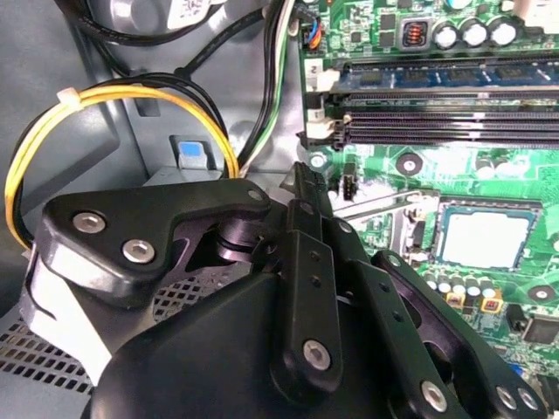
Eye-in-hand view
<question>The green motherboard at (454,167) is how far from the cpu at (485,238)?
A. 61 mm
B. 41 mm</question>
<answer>B.</answer>
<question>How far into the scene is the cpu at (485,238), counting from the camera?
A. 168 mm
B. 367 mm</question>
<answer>A.</answer>
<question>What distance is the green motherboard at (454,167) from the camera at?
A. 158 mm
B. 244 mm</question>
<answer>A.</answer>
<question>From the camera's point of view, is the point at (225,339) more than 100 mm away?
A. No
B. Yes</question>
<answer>A.</answer>
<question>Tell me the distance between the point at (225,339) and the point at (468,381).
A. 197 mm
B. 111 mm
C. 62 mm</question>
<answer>C.</answer>
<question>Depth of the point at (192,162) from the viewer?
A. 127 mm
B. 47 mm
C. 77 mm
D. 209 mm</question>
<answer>D.</answer>
